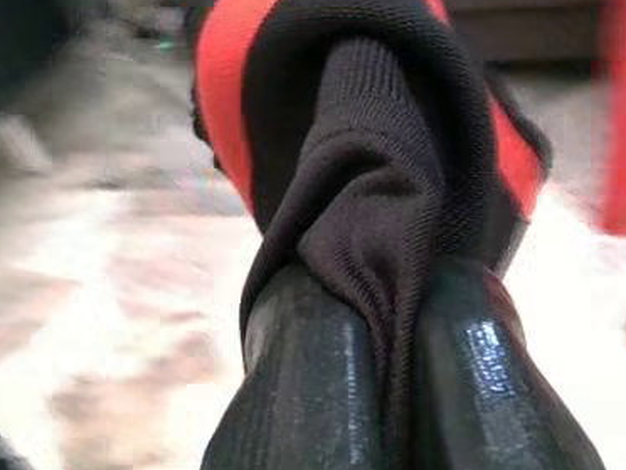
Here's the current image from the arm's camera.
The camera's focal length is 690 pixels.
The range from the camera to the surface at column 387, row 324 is 68 millimetres.
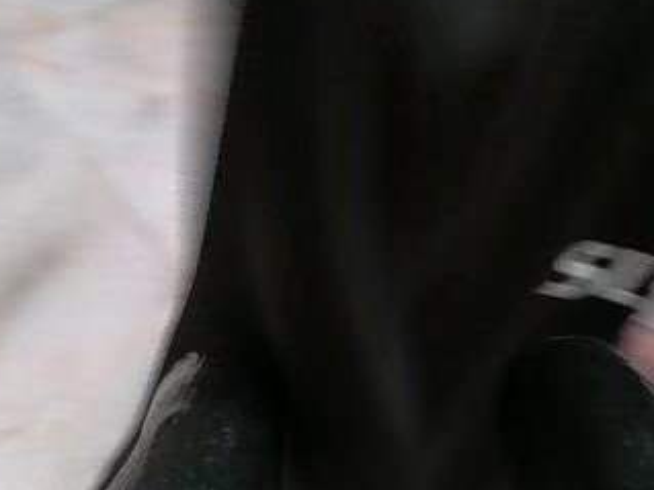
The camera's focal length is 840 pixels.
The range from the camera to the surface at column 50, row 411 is 794 millimetres.
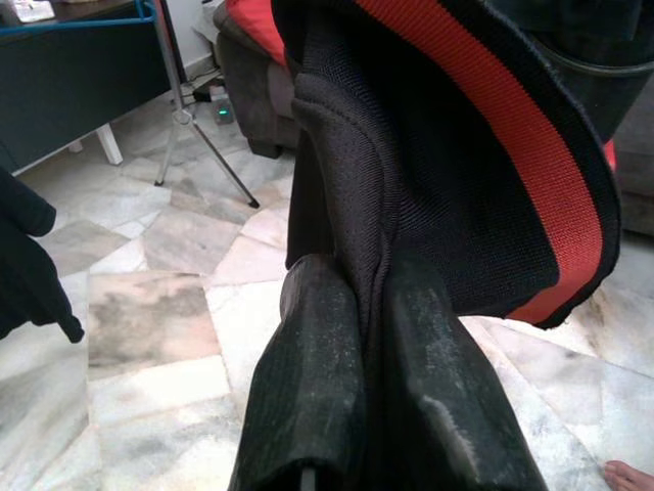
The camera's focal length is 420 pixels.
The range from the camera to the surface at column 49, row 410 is 879 millimetres.
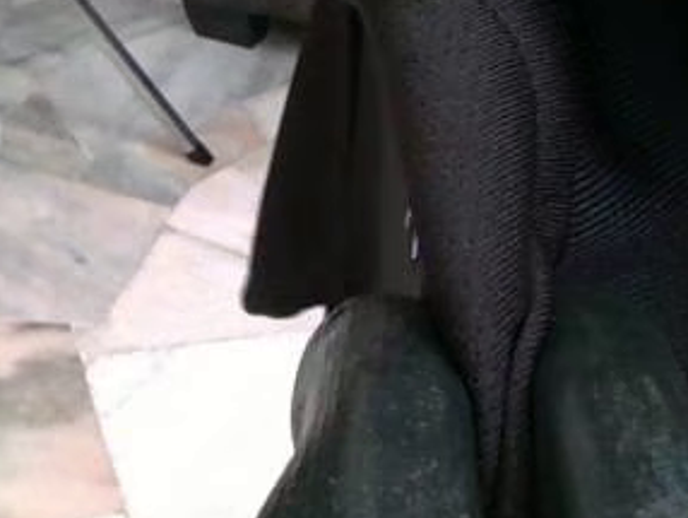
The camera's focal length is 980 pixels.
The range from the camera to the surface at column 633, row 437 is 63 millimetres.
